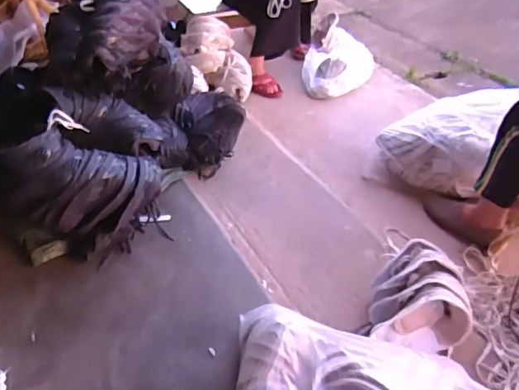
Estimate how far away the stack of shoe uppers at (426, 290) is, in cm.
113.4
